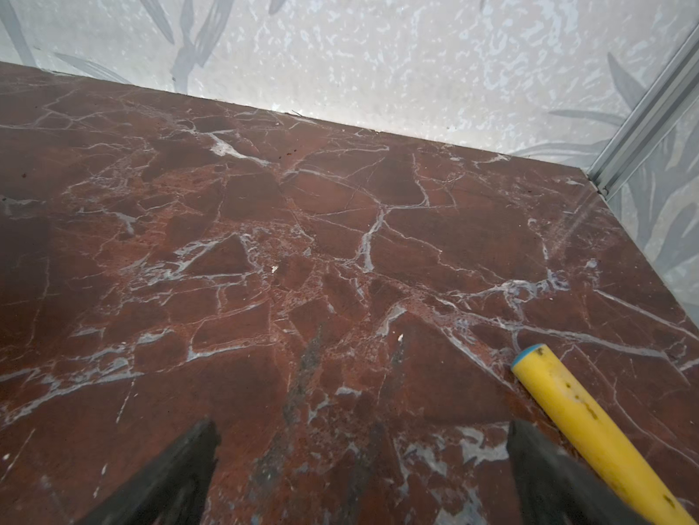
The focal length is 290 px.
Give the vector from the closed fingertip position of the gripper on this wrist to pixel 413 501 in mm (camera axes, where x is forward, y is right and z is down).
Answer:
(47, 29, 57)

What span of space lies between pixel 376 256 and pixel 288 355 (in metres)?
0.103

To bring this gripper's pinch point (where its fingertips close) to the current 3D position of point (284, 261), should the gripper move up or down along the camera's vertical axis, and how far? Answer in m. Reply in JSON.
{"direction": "up", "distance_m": 0.051}

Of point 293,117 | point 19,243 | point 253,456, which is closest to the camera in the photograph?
point 253,456

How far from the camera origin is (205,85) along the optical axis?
41.0 centimetres

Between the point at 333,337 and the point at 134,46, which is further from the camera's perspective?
the point at 134,46

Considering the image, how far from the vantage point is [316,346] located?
0.186 meters

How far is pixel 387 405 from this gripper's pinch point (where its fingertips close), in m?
0.081

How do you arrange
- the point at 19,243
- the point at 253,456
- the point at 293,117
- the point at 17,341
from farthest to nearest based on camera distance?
the point at 293,117 > the point at 19,243 > the point at 17,341 > the point at 253,456

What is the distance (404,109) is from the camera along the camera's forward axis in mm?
401

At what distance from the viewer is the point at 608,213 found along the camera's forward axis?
1.059 ft

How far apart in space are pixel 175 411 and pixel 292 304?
8.3 centimetres

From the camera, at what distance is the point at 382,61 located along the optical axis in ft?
1.205

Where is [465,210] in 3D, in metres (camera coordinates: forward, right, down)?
(0.295, 0.117, -0.049)

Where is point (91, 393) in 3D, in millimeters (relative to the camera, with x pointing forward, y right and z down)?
(157, -133, 63)

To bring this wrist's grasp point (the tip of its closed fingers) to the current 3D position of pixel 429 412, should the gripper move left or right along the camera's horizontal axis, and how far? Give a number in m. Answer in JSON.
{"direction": "right", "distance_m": 0.044}

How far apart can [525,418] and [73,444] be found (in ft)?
0.776

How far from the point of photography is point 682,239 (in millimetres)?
320

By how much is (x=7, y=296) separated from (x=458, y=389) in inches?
10.99

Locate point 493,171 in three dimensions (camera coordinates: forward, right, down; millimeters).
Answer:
(349, 173, -101)

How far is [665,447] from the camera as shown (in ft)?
0.556

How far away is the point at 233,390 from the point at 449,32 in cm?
40.4

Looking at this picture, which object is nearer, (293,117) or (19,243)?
(19,243)

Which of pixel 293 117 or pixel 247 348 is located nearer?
pixel 247 348

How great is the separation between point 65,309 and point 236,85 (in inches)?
13.15

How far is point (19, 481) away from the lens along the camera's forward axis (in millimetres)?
132

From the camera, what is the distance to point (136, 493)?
0.066 metres
